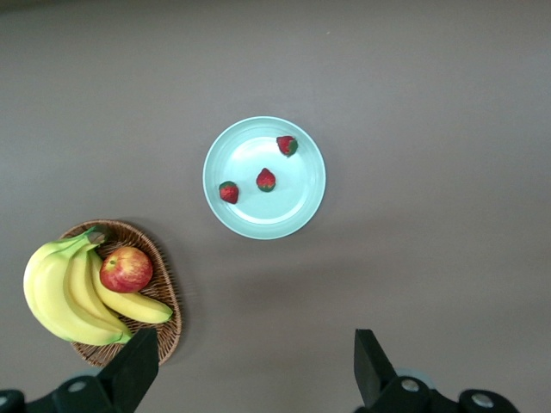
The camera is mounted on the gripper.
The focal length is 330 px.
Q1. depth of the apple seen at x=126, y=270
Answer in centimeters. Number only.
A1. 50.9

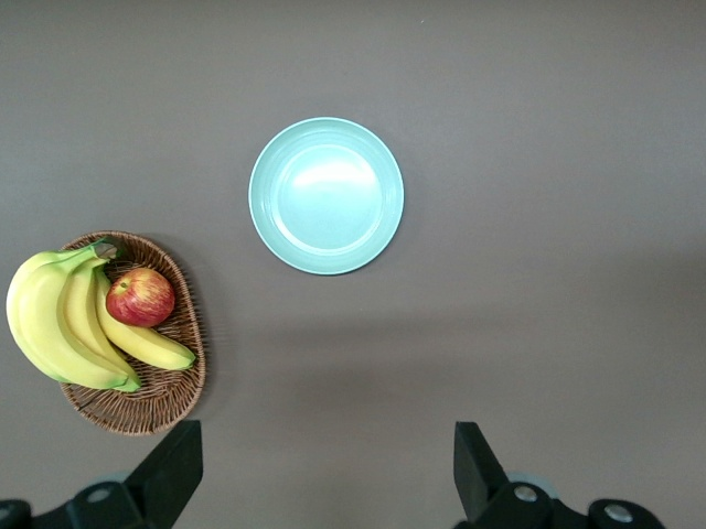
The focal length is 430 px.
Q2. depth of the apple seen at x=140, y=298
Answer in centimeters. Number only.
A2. 51.2

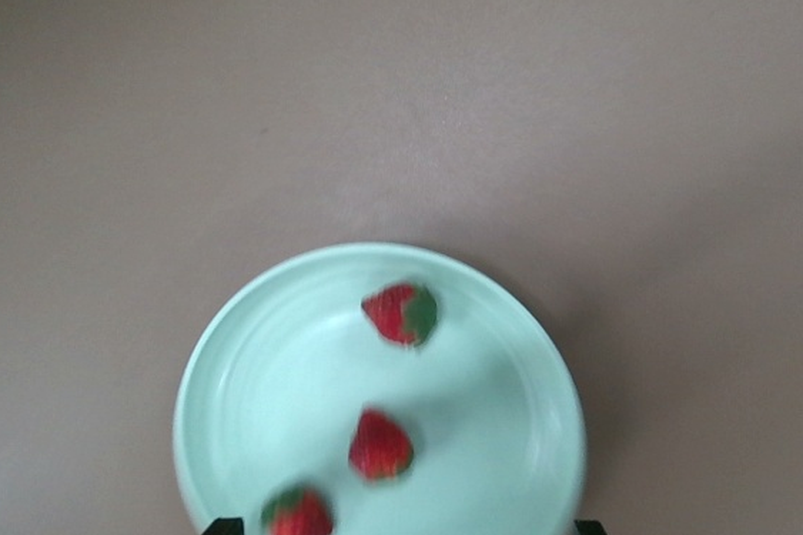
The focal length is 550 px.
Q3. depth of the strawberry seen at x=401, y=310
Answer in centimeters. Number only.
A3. 25.4

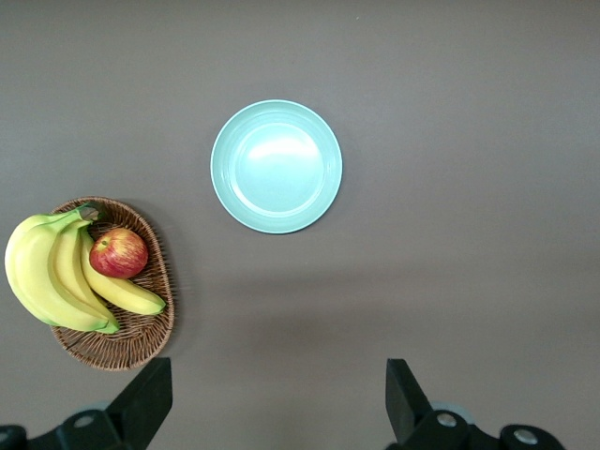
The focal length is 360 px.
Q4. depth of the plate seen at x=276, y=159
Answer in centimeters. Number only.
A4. 56.2

